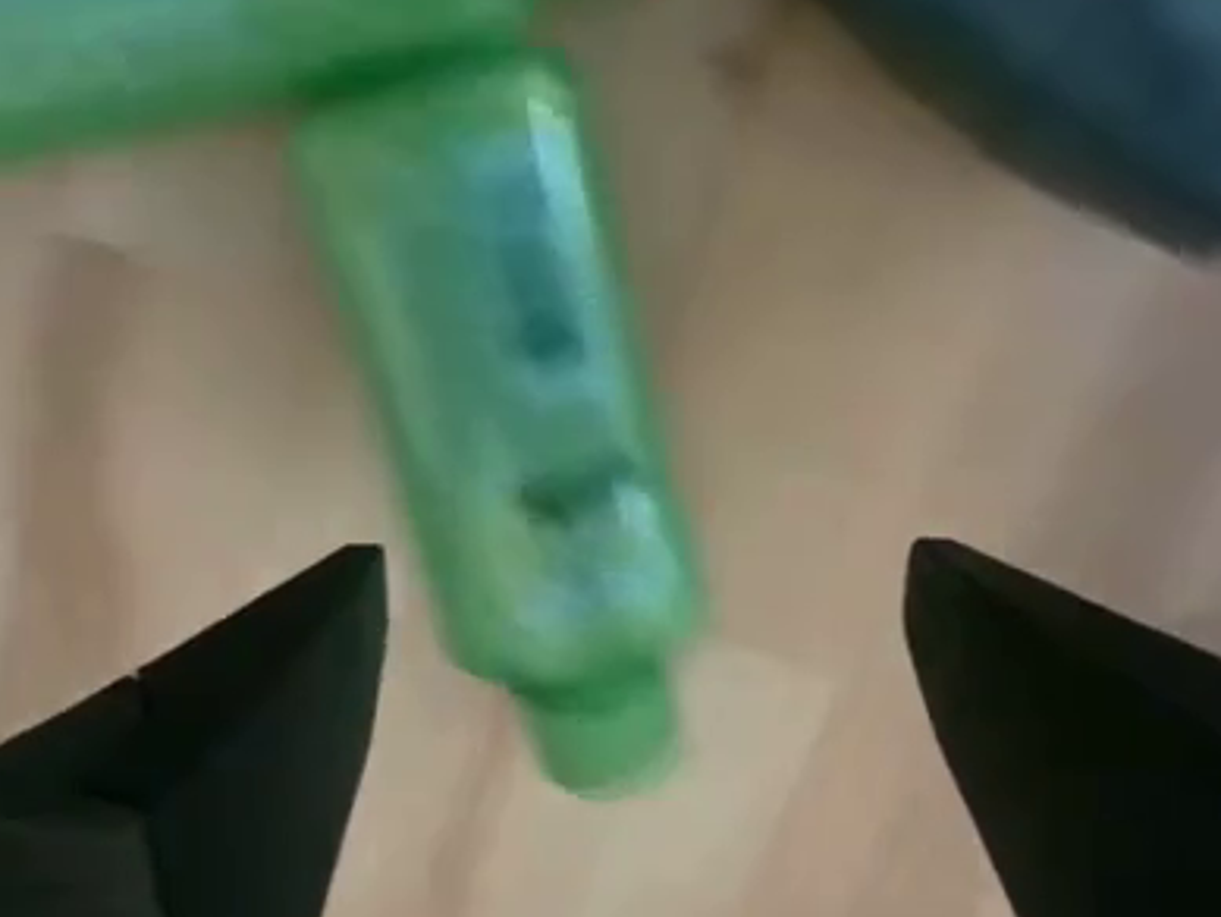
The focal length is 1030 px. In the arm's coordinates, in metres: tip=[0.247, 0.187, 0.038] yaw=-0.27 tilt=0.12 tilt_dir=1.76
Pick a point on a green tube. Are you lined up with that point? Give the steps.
Green tube: at (513, 403)
Going straight down, the gripper lands at: (663, 536)
Offset right in the picture: about -0.018 m
Offset up in the picture: about 0.018 m
Picture right, in the arm's axes = (cos(yaw), sin(yaw)) = (cos(-0.27), sin(-0.27)) = (0.964, -0.267)
Picture up, in the arm's axes = (-sin(yaw), cos(yaw)) = (0.267, 0.964)
Move = offset right * picture right + offset up * picture up = -0.018 * (0.964, -0.267) + 0.018 * (0.267, 0.964) = (-0.013, 0.022) m
Target = tip + move = (0.247, 0.187) + (-0.013, 0.022) = (0.234, 0.209) m
Distance to move = sqrt((-0.013)^2 + 0.022^2) = 0.026 m
Lined up (within 0.02 m)? 0.026 >= 0.02, so no
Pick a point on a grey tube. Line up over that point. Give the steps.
Grey tube: at (1109, 23)
Going straight down, the gripper lands at: (663, 536)
Offset right in the picture: about 0.043 m
Offset up in the picture: about 0.060 m
Picture right, in the arm's axes = (cos(yaw), sin(yaw)) = (cos(-0.27), sin(-0.27)) = (0.964, -0.267)
Picture up, in the arm's axes = (-sin(yaw), cos(yaw)) = (0.267, 0.964)
Move = offset right * picture right + offset up * picture up = 0.043 * (0.964, -0.267) + 0.060 * (0.267, 0.964) = (0.057, 0.046) m
Target = tip + move = (0.247, 0.187) + (0.057, 0.046) = (0.304, 0.233) m
Distance to move = sqrt(0.057^2 + 0.046^2) = 0.073 m
Lined up to begin with (within 0.02 m)? 0.073 >= 0.02, so no
